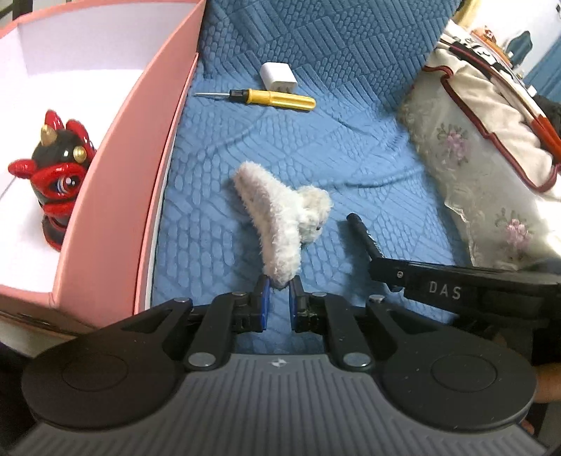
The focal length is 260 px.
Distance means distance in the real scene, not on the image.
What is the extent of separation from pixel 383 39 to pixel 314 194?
30.7 centimetres

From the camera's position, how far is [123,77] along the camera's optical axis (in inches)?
10.60

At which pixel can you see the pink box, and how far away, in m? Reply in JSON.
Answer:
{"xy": [116, 217], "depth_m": 0.099}

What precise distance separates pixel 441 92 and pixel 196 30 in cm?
37.6

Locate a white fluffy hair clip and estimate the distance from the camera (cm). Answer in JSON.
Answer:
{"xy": [281, 224], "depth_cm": 17.3}

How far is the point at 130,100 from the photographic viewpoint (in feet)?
0.30

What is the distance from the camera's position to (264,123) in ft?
0.96

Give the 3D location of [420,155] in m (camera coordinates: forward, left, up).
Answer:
(0.383, -0.229, 0.108)

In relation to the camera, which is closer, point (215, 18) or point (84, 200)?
point (84, 200)

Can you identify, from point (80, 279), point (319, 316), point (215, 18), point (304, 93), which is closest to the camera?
point (80, 279)

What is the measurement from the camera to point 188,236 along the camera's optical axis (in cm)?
19.6

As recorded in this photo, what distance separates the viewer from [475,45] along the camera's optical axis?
0.34m

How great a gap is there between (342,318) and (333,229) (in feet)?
0.53

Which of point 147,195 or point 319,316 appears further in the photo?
point 147,195

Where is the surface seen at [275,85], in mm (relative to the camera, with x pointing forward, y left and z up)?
(321, 8, 182)

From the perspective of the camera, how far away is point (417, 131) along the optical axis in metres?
0.39

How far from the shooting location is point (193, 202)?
8.34 inches

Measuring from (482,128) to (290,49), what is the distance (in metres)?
0.30

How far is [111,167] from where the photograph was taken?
0.285 feet

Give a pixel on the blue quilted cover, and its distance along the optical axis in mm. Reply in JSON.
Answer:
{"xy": [316, 147], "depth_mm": 300}
